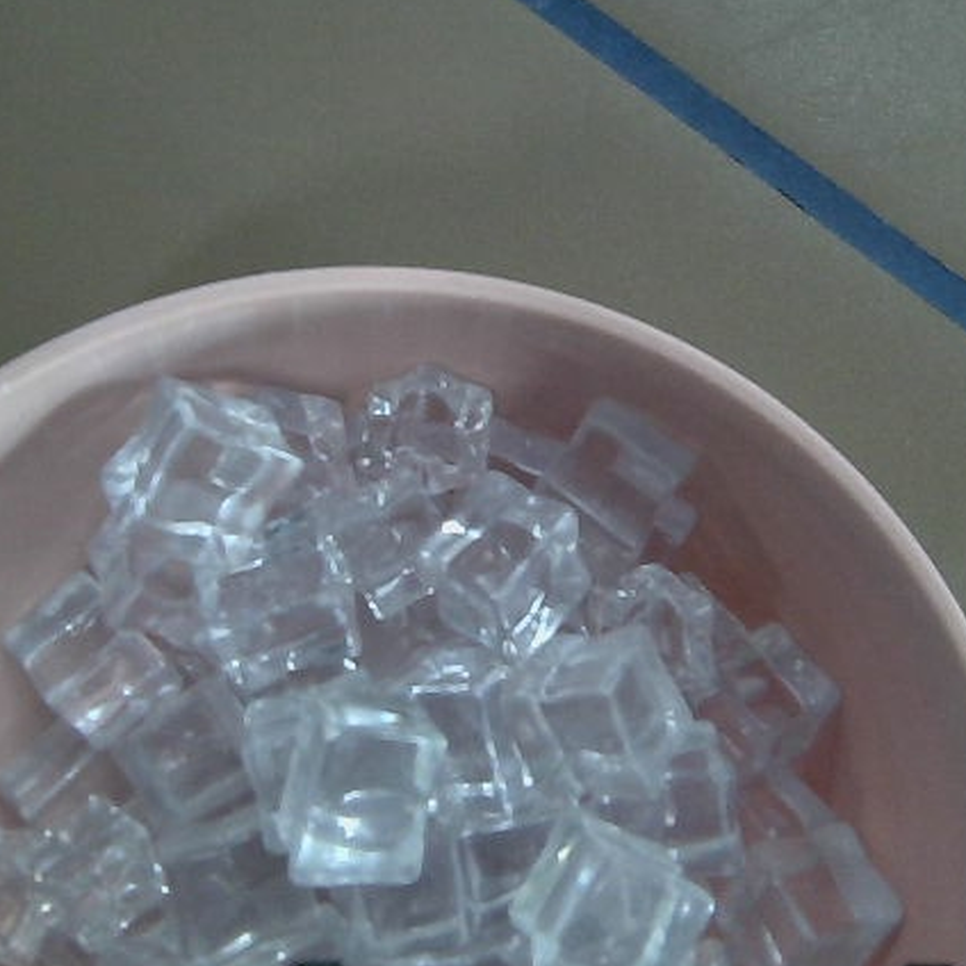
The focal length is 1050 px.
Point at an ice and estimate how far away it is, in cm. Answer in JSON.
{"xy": [99, 675], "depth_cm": 20.3}
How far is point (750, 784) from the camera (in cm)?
20.4
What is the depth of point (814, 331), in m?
0.260
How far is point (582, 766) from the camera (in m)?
0.178
